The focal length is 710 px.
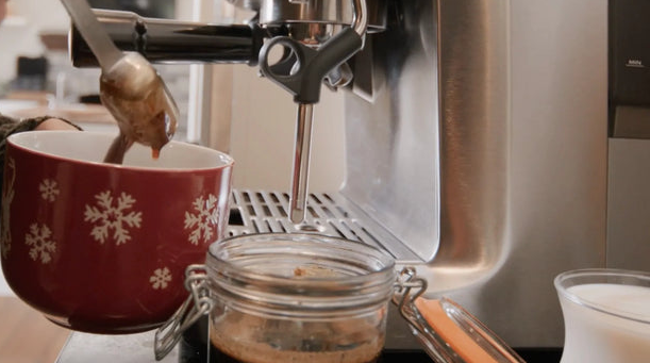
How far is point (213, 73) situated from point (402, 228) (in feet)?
2.62

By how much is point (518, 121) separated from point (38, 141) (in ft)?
1.07

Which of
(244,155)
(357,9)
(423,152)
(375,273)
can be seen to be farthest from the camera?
(244,155)

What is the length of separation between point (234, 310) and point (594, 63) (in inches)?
13.0

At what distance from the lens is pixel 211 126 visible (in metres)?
1.32

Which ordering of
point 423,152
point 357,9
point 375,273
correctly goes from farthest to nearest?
point 423,152, point 357,9, point 375,273

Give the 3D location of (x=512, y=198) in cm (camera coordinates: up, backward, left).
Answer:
(-1, -50, -13)

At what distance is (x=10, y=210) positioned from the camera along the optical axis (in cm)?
39

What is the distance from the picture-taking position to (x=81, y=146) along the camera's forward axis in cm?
48

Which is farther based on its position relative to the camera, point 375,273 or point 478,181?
point 478,181

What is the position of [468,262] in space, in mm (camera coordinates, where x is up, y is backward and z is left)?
(-55, -500, -98)

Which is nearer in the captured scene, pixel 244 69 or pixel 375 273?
pixel 375 273

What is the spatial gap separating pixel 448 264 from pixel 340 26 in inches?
7.2

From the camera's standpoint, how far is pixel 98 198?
0.36 meters

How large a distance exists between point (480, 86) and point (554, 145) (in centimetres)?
7

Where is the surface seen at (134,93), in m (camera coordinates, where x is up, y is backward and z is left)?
(0.05, -0.37, 0.10)

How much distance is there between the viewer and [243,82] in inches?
46.2

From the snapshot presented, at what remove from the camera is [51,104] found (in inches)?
150

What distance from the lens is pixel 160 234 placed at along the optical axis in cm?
37

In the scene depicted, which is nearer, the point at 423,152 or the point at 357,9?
the point at 357,9

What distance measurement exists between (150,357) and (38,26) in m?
5.34

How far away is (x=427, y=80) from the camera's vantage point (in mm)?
545

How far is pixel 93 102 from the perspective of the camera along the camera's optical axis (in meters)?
3.94
